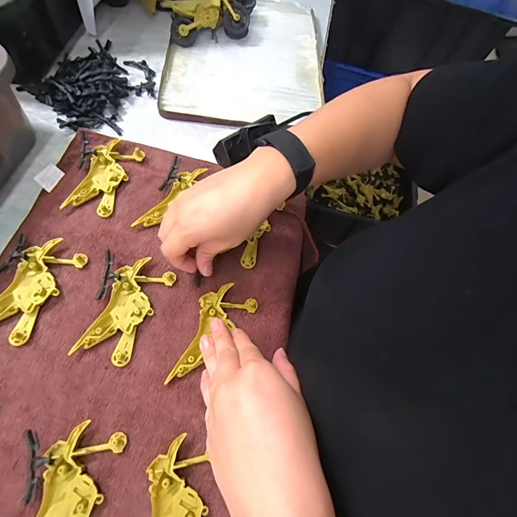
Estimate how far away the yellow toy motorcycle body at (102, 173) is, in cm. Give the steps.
Edge pixels: (60, 208), (144, 152)
True span ≈ 11.7 cm
Apparent span = √((144 - 60)² + (208 - 152)²) = 101 px
Focal length ≈ 320 px
Distance = focal length · true span / apparent span = 320 · 11.7 / 101 = 37.1 cm
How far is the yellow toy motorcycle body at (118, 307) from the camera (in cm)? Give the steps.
Edge pixels: (167, 271), (113, 365)
True span ≈ 10.4 cm
Apparent span = √((167 - 113)² + (365 - 271)²) = 108 px
Distance = focal length · true span / apparent span = 320 · 10.4 / 108 = 30.8 cm
